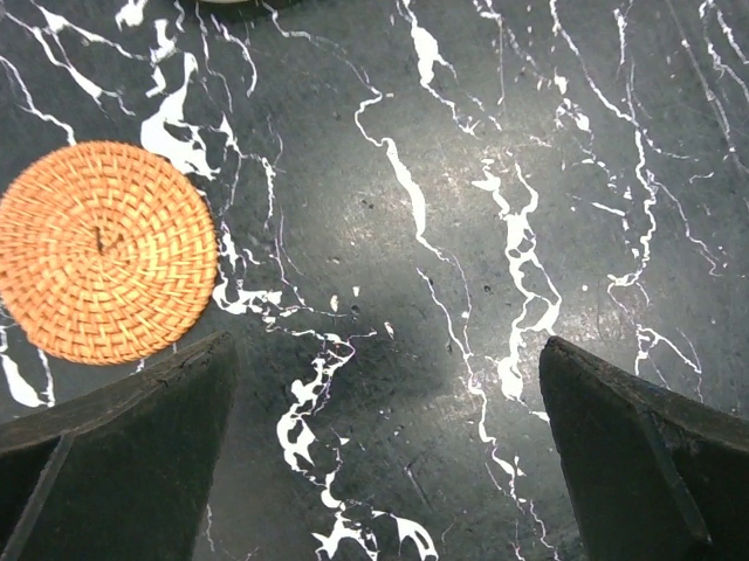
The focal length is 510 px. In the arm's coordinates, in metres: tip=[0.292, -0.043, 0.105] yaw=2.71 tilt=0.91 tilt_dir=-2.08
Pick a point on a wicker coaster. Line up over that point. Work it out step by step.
Wicker coaster: pixel (103, 234)
Where the gripper would land: (371, 328)
Gap right in the picture ≈ -0.121 m
Gap up in the picture ≈ 0.042 m
Picture right, in the arm's axes = (cos(yaw), sin(yaw)) = (cos(2.71), sin(2.71)) = (-0.908, 0.418)
Picture up, in the arm's axes = (-sin(yaw), cos(yaw)) = (-0.418, -0.908)
Move = gap right × picture right + gap up × picture up = -0.121 × (-0.908, 0.418) + 0.042 × (-0.418, -0.908) = (0.092, -0.089) m
Goal = tip + move = (0.292, -0.043) + (0.092, -0.089) = (0.384, -0.132) m
Length of the move = √(0.092² + (-0.089)²) = 0.128 m
Lined up already (within 0.02 m)? 0.128 ≥ 0.02, so no
